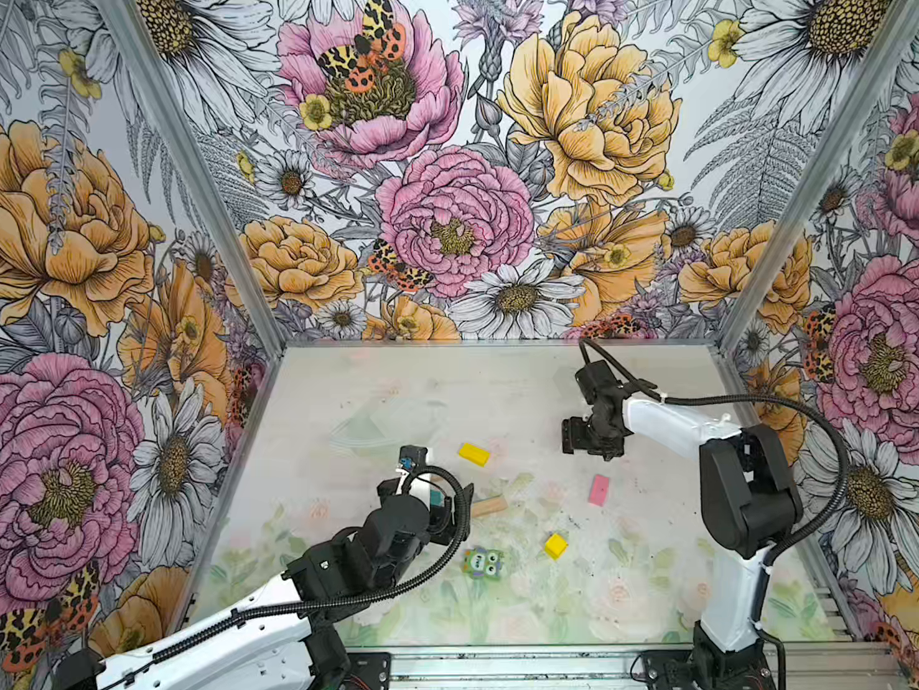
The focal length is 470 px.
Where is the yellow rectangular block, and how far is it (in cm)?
(476, 455), 102.1 cm
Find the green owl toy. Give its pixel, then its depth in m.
(479, 562), 0.860 m
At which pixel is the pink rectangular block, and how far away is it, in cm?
(598, 492), 96.4 cm
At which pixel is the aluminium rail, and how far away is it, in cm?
(421, 677), 76.9 cm
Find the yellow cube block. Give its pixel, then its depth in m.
(556, 545), 0.876 m
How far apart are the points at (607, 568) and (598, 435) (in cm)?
24.9
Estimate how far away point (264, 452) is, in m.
1.042
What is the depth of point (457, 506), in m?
0.668
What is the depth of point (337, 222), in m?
1.010
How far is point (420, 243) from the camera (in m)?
1.051
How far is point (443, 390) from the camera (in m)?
1.151
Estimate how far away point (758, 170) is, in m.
0.933
